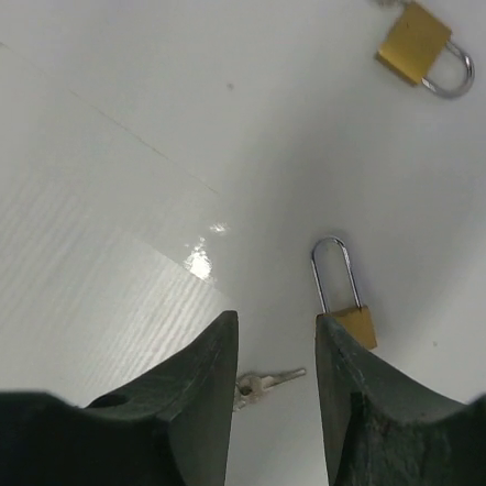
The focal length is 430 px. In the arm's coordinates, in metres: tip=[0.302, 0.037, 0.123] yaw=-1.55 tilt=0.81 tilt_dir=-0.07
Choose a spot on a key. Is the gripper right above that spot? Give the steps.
Key: at (251, 385)
Going straight down, the gripper lands at: (263, 286)
Gap right in the image ~ -0.008 m
Gap up in the image ~ -0.062 m
Image right, in the arm's axes = (cos(yaw), sin(yaw)) = (cos(-1.55), sin(-1.55)) = (0.021, -1.000)
Image up, in the arm's axes = (-sin(yaw), cos(yaw)) = (1.000, 0.021)
Move = gap right * image right + gap up * image up = -0.008 * (0.021, -1.000) + (-0.062) * (1.000, 0.021) = (-0.062, 0.007) m
New position = tip + move = (0.302, 0.037) + (-0.062, 0.007) = (0.240, 0.044) m
Length of the move = sqrt((-0.062)**2 + 0.007**2) = 0.062 m
Lined up (within 0.02 m)? 0.062 >= 0.02, so no
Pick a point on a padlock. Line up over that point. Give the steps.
Padlock: at (418, 37)
Going straight down, the gripper lands at: (263, 286)
Gap right in the image ~ 0.090 m
Gap up in the image ~ 0.143 m
Image right, in the arm's axes = (cos(yaw), sin(yaw)) = (cos(-1.55), sin(-1.55)) = (0.021, -1.000)
Image up, in the arm's axes = (-sin(yaw), cos(yaw)) = (1.000, 0.021)
Move = gap right * image right + gap up * image up = 0.090 * (0.021, -1.000) + 0.143 * (1.000, 0.021) = (0.145, -0.087) m
New position = tip + move = (0.302, 0.037) + (0.145, -0.087) = (0.447, -0.050) m
Length of the move = sqrt(0.145**2 + (-0.087)**2) = 0.169 m
Lined up before moving (within 0.02 m)? 0.169 >= 0.02, so no
